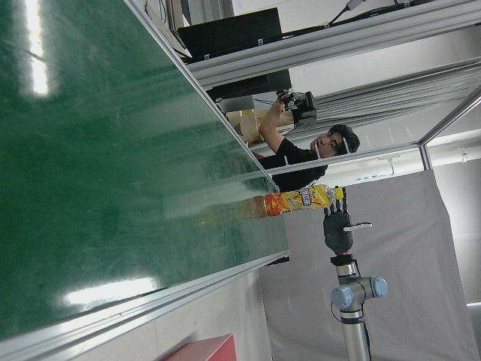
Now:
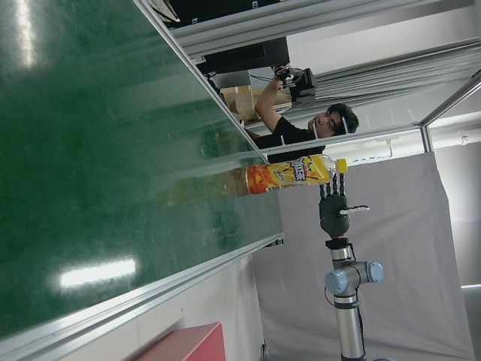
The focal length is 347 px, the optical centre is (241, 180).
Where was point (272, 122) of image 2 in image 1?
[275, 143]
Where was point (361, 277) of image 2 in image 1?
[366, 292]
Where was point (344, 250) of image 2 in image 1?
[349, 266]
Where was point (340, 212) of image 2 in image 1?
[344, 229]
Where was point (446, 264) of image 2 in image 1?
[449, 279]
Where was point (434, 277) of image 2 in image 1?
[438, 292]
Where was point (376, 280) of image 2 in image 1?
[381, 295]
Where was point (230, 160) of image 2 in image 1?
[236, 181]
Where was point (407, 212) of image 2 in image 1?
[409, 228]
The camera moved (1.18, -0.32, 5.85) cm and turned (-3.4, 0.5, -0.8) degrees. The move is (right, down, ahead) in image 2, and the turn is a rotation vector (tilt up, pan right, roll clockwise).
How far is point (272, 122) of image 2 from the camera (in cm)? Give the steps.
Same point in image 1: (275, 143)
Lens distortion: small
Without the rotation = (275, 143) rotated by (3.4, -0.5, 0.8) degrees = (273, 123)
Disparity in x = 273 - 272 = 1 px, too small to triangulate
Depth ~ 191.0 cm
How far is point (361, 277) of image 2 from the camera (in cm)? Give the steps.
Same point in image 1: (366, 292)
Lens distortion: small
Without the rotation = (366, 292) rotated by (3.4, -0.5, 0.8) degrees = (359, 271)
Disparity in y = 271 - 277 = -6 px, too small to triangulate
Depth ~ 121.2 cm
